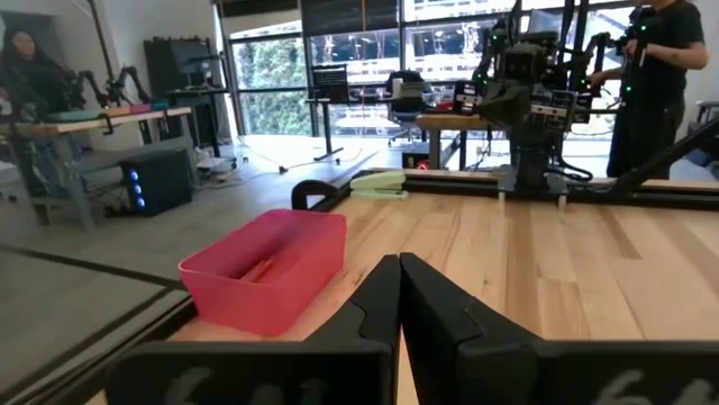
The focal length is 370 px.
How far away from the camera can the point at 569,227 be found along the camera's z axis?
1.880 feet

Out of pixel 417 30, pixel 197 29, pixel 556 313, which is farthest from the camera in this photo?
pixel 197 29

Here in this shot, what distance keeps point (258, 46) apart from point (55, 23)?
2102 millimetres

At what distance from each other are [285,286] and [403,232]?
27.6cm

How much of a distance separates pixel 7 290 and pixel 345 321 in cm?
288.1

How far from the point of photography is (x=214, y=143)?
13.953ft

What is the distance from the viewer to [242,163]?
14.583ft

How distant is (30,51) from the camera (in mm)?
3020

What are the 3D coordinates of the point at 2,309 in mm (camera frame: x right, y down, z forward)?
(-1874, 539, 1877)

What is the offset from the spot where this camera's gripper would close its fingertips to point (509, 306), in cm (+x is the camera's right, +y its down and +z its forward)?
(14.9, 9.0, 28.4)

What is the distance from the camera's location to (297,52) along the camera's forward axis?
464.7 centimetres

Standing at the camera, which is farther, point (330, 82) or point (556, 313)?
point (330, 82)

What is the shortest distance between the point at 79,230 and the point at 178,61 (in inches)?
77.29

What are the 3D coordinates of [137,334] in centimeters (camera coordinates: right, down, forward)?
(-22.2, 12.7, 35.5)

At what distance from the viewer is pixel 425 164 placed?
8.610 ft

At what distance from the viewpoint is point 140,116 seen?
3.000m

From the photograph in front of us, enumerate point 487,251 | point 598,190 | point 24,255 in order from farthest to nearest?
point 24,255 → point 598,190 → point 487,251

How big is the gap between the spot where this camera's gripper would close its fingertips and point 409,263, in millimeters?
14

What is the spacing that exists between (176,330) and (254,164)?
13.693 ft

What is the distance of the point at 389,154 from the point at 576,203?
336.9cm

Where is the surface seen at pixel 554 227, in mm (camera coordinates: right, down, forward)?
(304, 35, 576)

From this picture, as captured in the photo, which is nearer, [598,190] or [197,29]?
[598,190]

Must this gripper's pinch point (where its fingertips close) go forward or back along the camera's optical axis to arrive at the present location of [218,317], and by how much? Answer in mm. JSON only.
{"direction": "forward", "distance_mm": 273}

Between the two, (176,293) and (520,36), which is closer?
(520,36)

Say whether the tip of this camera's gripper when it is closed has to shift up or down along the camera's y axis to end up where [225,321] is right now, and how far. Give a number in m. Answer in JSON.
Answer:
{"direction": "down", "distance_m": 0.102}

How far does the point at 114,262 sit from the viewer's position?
2.335 metres

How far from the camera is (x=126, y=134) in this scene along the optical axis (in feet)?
11.418
